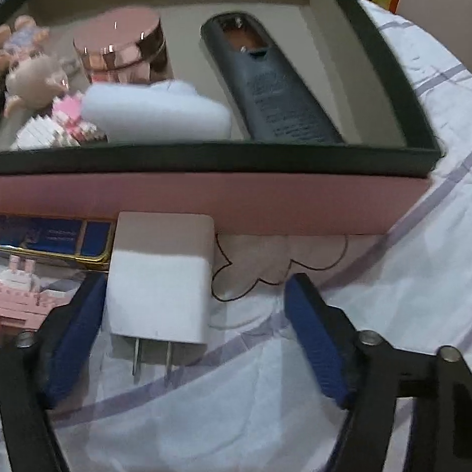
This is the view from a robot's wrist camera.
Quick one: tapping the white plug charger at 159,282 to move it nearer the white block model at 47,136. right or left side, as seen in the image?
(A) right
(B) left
A
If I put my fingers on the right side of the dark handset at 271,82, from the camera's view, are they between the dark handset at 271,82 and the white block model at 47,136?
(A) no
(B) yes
A
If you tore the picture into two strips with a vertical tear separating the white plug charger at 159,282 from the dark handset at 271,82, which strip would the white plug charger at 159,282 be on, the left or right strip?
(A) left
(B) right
A
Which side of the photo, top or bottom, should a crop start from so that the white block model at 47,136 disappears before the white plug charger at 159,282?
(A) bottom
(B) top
B
